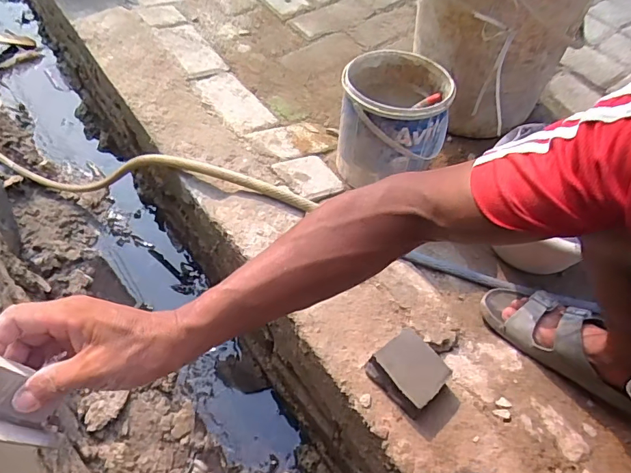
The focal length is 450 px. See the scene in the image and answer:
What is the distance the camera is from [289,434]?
0.89m

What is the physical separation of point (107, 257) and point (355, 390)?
773 mm

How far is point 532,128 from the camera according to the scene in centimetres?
70.8

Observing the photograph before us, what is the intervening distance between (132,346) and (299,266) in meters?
0.14

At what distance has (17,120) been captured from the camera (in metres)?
1.30

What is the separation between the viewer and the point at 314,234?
0.38m

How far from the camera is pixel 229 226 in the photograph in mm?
708

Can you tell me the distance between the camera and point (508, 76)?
745mm

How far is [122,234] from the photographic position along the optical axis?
1138mm

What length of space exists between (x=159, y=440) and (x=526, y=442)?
25.66 inches

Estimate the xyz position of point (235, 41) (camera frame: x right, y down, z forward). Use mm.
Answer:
(-183, -447, 1030)

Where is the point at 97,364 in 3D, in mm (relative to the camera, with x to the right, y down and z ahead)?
(-150, 88, 309)

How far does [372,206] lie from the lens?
0.38 meters

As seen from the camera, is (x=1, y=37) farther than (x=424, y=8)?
Yes

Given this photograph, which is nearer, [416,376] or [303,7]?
[416,376]

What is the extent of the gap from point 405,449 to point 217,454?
1.542 feet

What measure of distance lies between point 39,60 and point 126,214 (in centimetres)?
70.9

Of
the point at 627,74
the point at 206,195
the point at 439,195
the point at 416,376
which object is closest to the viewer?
the point at 439,195

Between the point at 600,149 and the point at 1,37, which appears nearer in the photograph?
the point at 600,149

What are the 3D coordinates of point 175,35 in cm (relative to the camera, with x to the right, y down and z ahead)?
(-31.2, -44.7, 100.2)

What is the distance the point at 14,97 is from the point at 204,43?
0.73 metres

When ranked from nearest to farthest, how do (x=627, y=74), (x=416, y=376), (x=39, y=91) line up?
(x=416, y=376) < (x=627, y=74) < (x=39, y=91)

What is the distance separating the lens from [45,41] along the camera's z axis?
147.6cm
